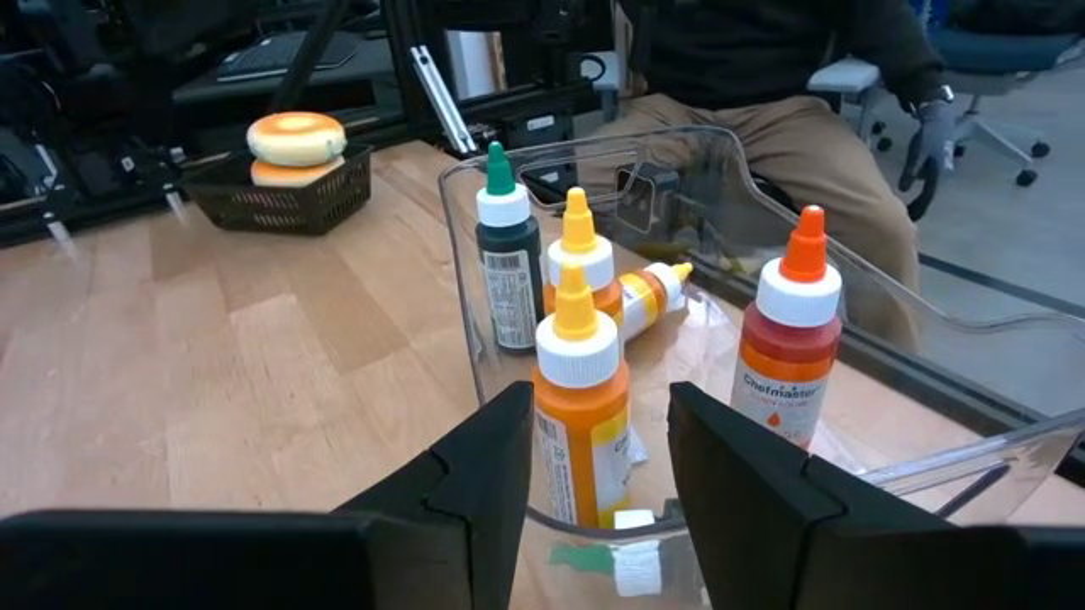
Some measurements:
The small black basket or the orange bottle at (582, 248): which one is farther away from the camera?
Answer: Of the small black basket and the orange bottle at (582, 248), the camera is farther from the small black basket.
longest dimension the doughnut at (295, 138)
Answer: Measured along its longest side, the doughnut at (295, 138) is about 8.4 centimetres.
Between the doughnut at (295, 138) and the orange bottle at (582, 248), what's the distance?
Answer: The direct distance between the doughnut at (295, 138) and the orange bottle at (582, 248) works out to 38.6 centimetres.
